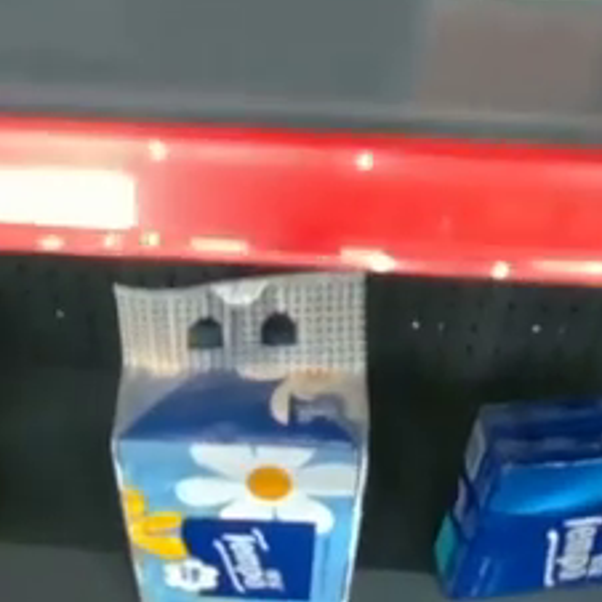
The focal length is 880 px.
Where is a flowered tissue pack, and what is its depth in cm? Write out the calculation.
Location: (241, 408)
Edges: (115, 455), (366, 455)
Span in pixels = 366 - 115 = 251 px
Actual span ≈ 13.0 cm
Depth = focal length · actual span / span in pixels = 880 · 13.0 / 251 = 45.6 cm
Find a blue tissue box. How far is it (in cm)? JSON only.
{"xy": [568, 504], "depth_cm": 53.8}
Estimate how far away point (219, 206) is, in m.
0.267
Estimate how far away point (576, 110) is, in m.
0.266
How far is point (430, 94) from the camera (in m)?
0.272
